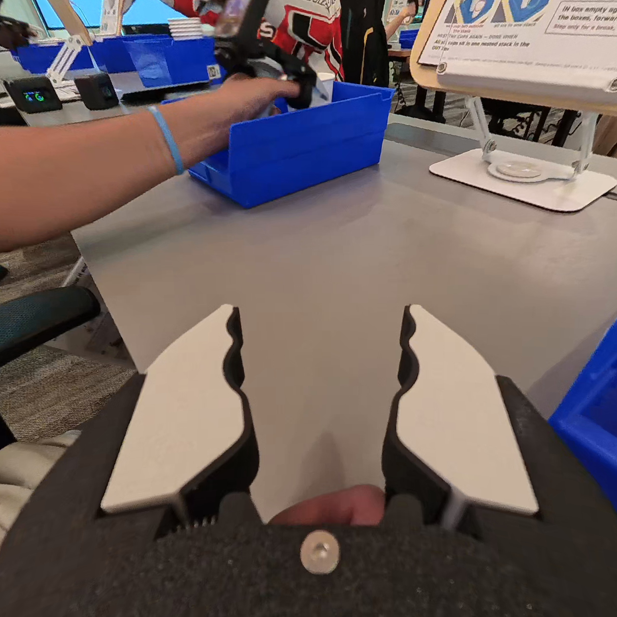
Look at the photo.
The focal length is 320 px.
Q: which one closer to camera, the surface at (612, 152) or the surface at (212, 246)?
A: The surface at (212, 246).
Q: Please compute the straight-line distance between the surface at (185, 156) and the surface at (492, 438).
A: ~421 millimeters.
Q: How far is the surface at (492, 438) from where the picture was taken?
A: ~68 millimeters.
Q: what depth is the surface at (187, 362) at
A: ~94 millimeters.
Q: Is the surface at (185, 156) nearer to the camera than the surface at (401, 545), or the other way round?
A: The surface at (401, 545).
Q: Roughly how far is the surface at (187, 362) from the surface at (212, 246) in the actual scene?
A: ~309 millimeters.
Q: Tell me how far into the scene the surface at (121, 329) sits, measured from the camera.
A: ~281 millimeters.
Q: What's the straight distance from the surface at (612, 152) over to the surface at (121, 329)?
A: ~1780 millimeters.
